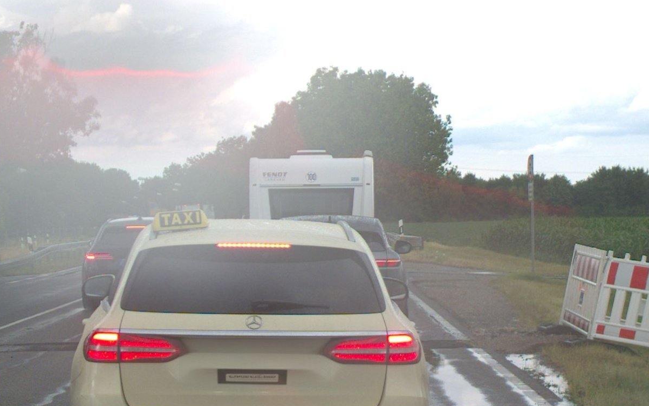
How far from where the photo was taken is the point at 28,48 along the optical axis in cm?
7353

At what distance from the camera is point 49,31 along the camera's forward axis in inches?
2896

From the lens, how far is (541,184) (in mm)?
43249

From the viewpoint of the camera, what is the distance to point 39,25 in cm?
7319

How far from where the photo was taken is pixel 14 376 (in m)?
17.0

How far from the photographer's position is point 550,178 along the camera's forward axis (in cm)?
4308

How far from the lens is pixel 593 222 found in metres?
74.3

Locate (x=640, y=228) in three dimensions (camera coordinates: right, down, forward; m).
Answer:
(10.85, 0.85, 63.54)

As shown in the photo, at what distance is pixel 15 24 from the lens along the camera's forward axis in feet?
238

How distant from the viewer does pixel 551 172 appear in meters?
43.1
